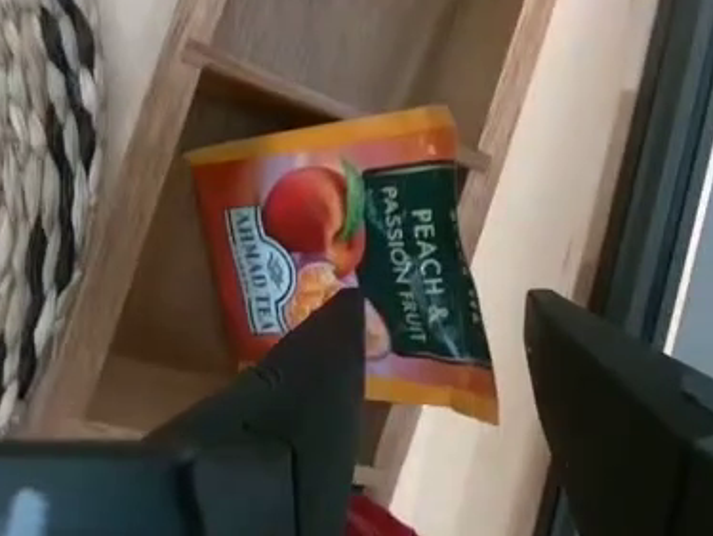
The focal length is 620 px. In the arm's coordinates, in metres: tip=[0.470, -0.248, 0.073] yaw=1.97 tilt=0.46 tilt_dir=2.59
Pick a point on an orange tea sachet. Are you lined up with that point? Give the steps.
Orange tea sachet: pixel (328, 199)
Going straight down, the gripper lands at: (388, 274)
Gap right in the picture ~ -0.010 m
Gap up in the picture ~ 0.016 m
Picture right, in the arm's axes = (cos(yaw), sin(yaw)) = (cos(1.97), sin(1.97)) = (-0.389, 0.921)
Picture up, in the arm's axes = (-sin(yaw), cos(yaw)) = (-0.921, -0.389)
Move = gap right * picture right + gap up * picture up = -0.010 * (-0.389, 0.921) + 0.016 * (-0.921, -0.389) = (-0.011, -0.015) m
Target = tip + move = (0.470, -0.248) + (-0.011, -0.015) = (0.459, -0.263) m
Length of the move = sqrt((-0.011)**2 + (-0.015)**2) = 0.019 m
Lined up (within 0.02 m)? 0.019 < 0.02, so yes
